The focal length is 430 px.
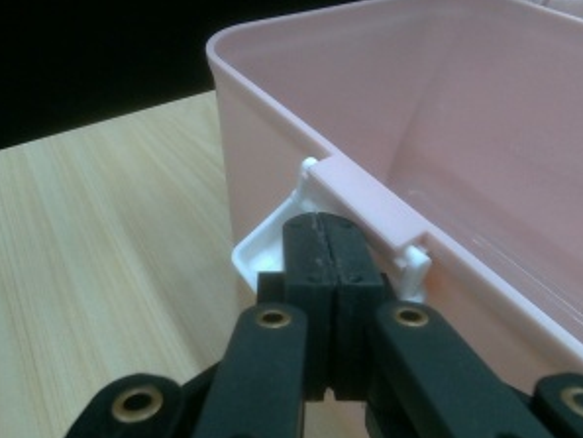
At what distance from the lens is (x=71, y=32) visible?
1.670 feet

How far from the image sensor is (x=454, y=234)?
0.268m

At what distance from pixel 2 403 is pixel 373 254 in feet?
0.637

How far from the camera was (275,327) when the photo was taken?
67 millimetres

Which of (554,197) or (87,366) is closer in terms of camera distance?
(87,366)

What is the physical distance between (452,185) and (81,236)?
23.9 centimetres

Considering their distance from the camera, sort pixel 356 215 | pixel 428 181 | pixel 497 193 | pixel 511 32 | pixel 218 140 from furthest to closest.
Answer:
pixel 218 140, pixel 428 181, pixel 497 193, pixel 511 32, pixel 356 215

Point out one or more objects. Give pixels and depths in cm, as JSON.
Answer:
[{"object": "white latch", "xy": [267, 248], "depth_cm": 10.0}]

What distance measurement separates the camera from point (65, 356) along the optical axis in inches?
8.00

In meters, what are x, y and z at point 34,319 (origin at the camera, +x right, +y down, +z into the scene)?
(-0.134, 0.052, 0.217)

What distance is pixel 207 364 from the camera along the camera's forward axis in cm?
20.2

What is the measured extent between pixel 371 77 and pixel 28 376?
0.742 feet

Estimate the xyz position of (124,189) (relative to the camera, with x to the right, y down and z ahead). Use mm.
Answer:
(-116, -20, 292)

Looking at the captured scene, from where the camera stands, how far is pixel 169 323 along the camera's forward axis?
21.8cm

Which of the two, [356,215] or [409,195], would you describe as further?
[409,195]

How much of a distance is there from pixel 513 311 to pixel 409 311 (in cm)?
1.6

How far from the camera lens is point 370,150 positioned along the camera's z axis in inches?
10.52

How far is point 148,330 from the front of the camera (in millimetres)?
215
